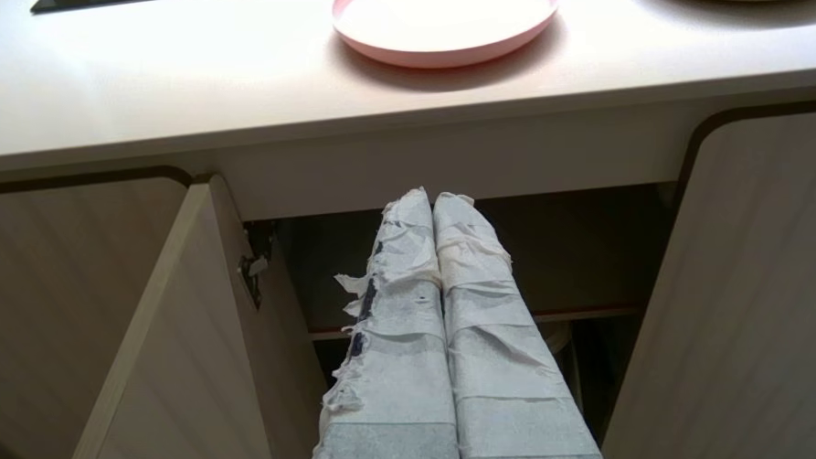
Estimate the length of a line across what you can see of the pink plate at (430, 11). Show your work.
True size ≈ 19.8 cm
Edges: (334, 18), (557, 2)
Apparent size = √((557 - 334)² + (18 - 2)²) = 224 px
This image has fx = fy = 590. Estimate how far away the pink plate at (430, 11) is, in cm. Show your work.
Depth = focal length · true size / apparent size = 590 · 19.8 / 224 = 52.2 cm
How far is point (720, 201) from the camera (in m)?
0.513
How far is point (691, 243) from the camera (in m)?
0.551
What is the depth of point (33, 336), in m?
0.624
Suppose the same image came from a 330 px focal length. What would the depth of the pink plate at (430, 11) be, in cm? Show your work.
Depth = focal length · true size / apparent size = 330 · 19.8 / 224 = 29.2 cm
